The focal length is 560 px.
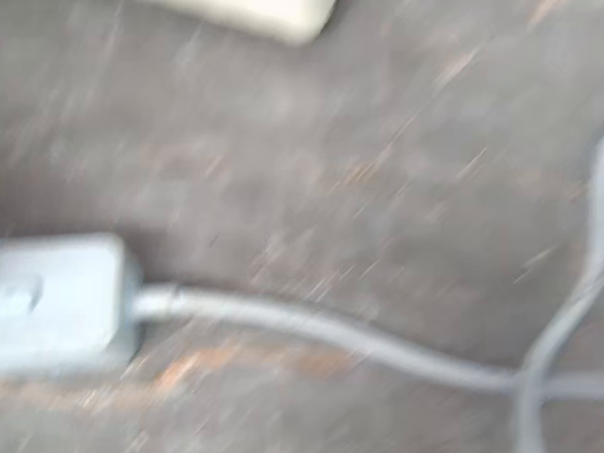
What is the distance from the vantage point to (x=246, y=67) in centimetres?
31.8

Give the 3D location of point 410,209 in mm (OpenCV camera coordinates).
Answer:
(54, -7, 273)

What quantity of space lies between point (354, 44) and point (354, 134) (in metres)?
0.054

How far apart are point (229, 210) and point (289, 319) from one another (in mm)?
61

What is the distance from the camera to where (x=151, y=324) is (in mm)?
261

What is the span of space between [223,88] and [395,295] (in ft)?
0.446

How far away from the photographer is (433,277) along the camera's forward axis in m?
0.257

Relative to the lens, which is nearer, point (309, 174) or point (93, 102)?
point (309, 174)

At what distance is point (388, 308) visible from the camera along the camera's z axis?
0.252 meters

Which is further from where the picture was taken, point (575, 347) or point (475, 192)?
point (475, 192)

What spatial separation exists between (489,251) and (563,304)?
4.2 centimetres

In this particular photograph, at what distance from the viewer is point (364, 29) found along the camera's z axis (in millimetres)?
324

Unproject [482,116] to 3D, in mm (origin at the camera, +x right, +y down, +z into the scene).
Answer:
(97, -54, 293)

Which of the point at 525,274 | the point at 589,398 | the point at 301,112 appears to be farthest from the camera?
the point at 301,112

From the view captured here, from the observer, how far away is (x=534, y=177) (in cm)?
27.4

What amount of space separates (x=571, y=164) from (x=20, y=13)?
29.5 cm

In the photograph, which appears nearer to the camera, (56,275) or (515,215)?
(56,275)

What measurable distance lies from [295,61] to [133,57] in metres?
0.082

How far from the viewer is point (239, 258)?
27.1cm

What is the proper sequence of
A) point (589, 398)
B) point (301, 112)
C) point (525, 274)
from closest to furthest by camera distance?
point (589, 398)
point (525, 274)
point (301, 112)

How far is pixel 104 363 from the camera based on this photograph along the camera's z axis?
9.65 inches

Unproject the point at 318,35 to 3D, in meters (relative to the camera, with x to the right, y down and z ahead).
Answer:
(0.012, -0.091, 0.314)

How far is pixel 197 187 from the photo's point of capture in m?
0.289
